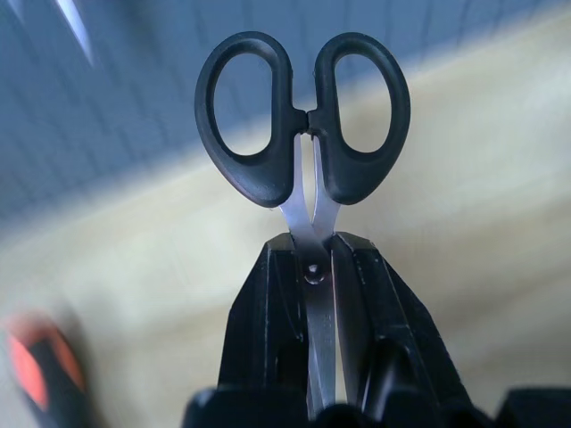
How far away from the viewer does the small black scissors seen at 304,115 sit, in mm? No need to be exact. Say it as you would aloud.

Ninety-five millimetres.

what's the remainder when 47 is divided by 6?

5, since 6 x 7 = 42

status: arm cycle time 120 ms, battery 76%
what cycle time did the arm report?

The arm reported a cycle time of 120 ms.

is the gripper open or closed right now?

It's closed around the scissors.

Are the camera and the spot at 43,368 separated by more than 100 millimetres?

Yes.

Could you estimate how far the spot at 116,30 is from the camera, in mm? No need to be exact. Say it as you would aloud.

One hundred fifty-eight millimetres.

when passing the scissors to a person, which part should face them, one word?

Handles

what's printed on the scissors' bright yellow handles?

Handles are black, no print visible.

